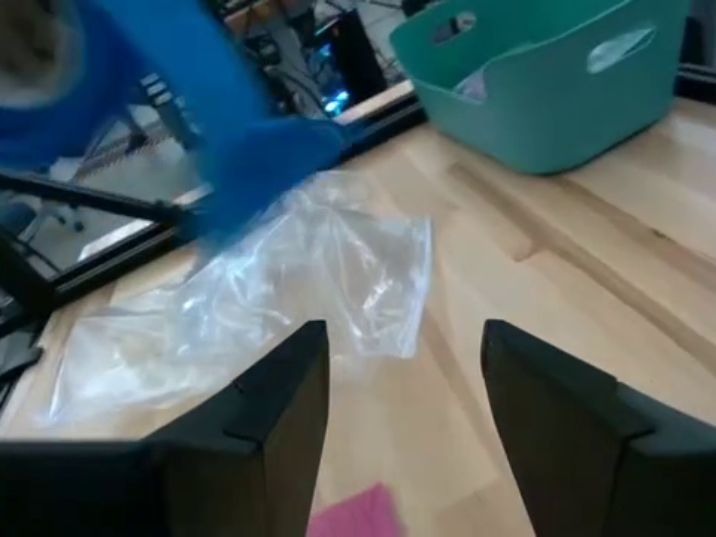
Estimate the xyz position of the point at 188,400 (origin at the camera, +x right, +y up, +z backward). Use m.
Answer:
(-0.133, -0.104, -0.382)

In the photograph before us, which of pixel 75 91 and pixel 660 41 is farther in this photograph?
pixel 660 41

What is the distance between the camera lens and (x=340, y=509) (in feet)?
0.870

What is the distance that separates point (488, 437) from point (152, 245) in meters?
0.518

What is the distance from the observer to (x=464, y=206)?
0.446 m

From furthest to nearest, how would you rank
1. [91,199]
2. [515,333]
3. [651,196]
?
[91,199], [651,196], [515,333]

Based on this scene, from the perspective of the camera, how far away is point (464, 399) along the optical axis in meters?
0.289

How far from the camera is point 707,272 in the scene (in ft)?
0.940

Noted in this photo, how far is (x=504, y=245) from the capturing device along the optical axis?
382 millimetres

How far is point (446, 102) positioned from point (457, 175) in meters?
0.074

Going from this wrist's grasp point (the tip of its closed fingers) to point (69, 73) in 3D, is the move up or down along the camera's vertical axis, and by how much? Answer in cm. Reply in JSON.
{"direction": "up", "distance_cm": 5.9}

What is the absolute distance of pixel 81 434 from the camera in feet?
1.328

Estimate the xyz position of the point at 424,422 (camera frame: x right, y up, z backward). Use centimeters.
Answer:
(4.0, -9.2, -28.8)

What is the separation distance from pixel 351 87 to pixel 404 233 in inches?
104.05

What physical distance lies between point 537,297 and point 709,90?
26.5 cm

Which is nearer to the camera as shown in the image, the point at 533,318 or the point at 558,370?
the point at 558,370

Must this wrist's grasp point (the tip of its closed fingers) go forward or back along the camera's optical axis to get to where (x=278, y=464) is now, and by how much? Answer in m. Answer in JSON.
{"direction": "back", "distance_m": 0.045}

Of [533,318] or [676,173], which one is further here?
[676,173]

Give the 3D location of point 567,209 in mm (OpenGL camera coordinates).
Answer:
(166, 47, -382)

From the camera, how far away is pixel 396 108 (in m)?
0.669

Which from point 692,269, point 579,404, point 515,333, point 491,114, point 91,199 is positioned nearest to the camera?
point 579,404

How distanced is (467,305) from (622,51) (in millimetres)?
227

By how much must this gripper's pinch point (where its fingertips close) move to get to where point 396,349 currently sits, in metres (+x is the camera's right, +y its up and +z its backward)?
(0.015, -0.038, -0.229)

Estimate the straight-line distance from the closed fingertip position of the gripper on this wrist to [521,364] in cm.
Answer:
3.0

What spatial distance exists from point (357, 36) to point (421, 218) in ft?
8.760

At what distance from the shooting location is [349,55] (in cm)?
280.5

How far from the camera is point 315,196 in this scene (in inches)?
22.44
